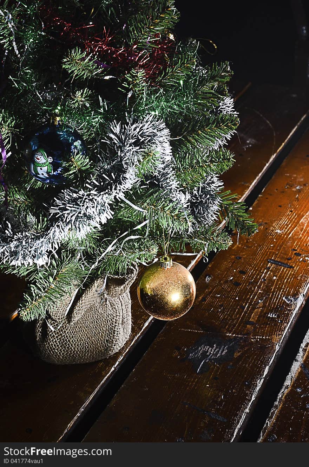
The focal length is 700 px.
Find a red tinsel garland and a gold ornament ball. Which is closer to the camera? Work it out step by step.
Red tinsel garland: pixel (107, 47), depth ≈ 69.7 cm
Gold ornament ball: pixel (166, 289), depth ≈ 77.4 cm
Depths: 69.7 < 77.4
Closer to the camera: red tinsel garland
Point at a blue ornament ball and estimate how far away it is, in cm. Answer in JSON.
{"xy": [53, 153], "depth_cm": 67.4}
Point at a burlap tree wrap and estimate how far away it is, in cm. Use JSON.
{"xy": [88, 323], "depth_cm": 81.5}
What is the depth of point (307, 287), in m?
0.93
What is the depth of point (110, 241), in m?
0.79
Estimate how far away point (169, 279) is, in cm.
77.8
